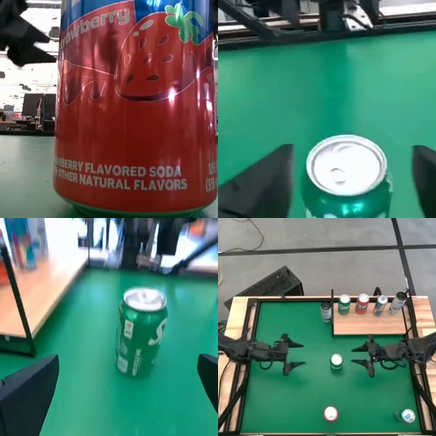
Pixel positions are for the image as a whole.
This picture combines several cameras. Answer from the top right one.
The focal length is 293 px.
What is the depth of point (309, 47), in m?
0.610
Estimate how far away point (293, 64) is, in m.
0.560
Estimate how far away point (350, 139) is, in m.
0.206
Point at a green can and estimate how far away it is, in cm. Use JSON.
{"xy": [345, 196], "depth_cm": 17.4}
